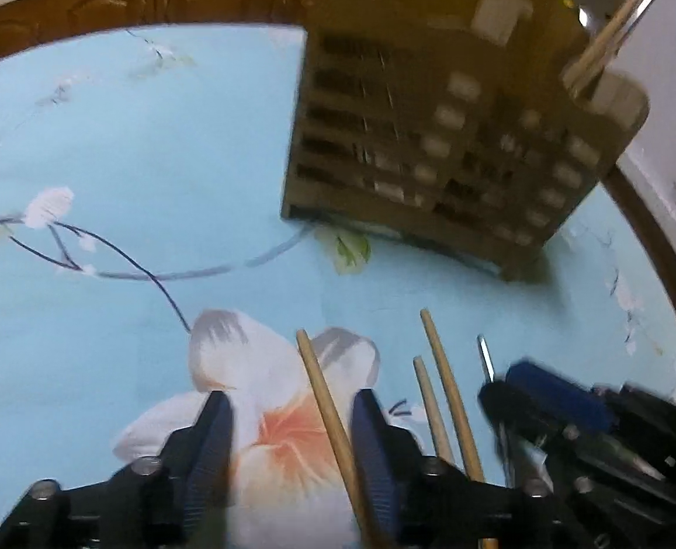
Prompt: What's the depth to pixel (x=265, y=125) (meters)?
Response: 0.224 metres

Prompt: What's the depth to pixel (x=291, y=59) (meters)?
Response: 0.305 metres

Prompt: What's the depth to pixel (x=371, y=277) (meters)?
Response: 0.171 metres

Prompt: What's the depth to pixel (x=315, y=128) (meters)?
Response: 0.140 metres

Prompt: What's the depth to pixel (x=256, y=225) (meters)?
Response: 0.171 metres

